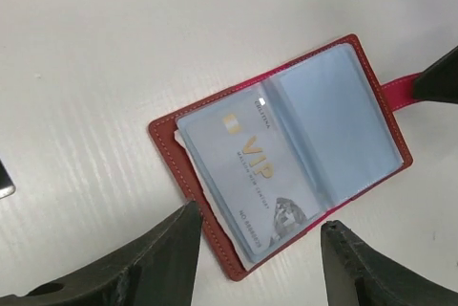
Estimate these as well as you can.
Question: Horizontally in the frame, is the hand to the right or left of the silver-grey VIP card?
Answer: right

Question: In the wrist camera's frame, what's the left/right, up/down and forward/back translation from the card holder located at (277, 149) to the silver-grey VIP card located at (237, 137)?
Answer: left 2.4 centimeters, up 0.7 centimeters and back 1.0 centimeters

